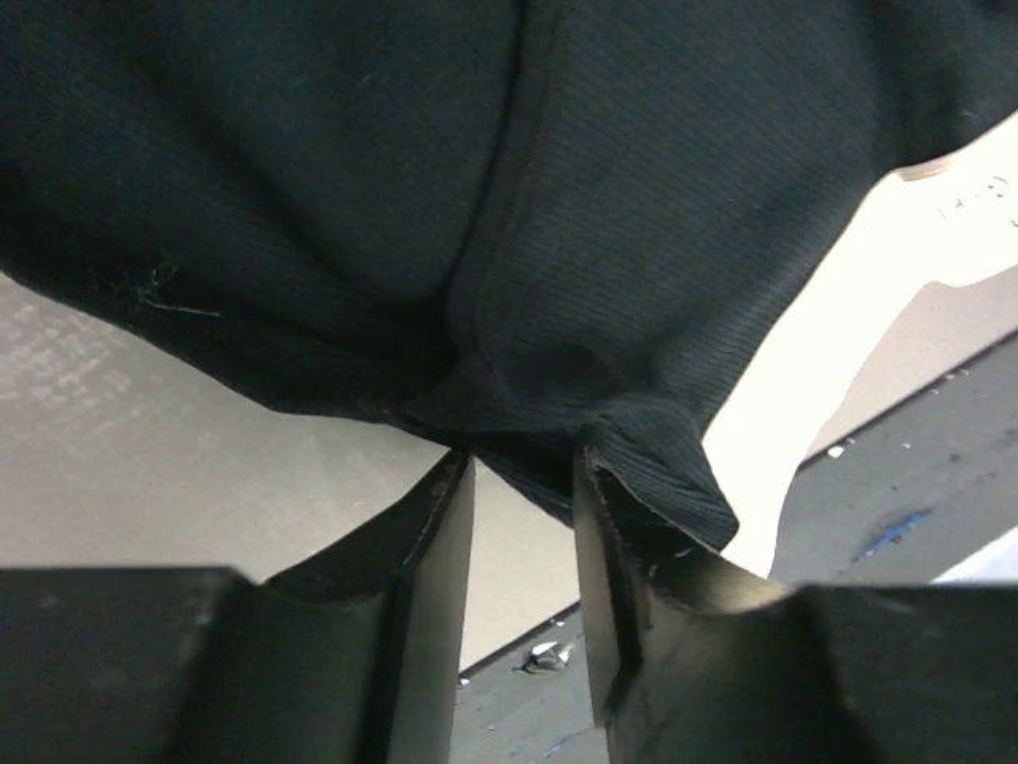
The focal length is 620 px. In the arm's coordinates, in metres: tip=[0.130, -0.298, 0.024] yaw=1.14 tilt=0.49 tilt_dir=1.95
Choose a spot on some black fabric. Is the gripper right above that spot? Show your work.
Black fabric: pixel (511, 231)
Where the gripper would land: (521, 463)
Gap right in the image: about 0.000 m
Gap up in the image: about 0.055 m
Image right, in the arm's axes = (cos(yaw), sin(yaw)) = (cos(1.14), sin(1.14)) = (0.418, 0.909)
Image up, in the arm's axes = (-sin(yaw), cos(yaw)) = (-0.909, 0.418)
Move = gap right * image right + gap up * image up = 0.000 * (0.418, 0.909) + 0.055 * (-0.909, 0.418) = (-0.050, 0.023) m
Target = tip + move = (0.130, -0.298) + (-0.050, 0.023) = (0.080, -0.275) m
Length of the move = sqrt((-0.050)^2 + 0.023^2) = 0.055 m
Lined up (within 0.02 m)? 0.055 >= 0.02, so no
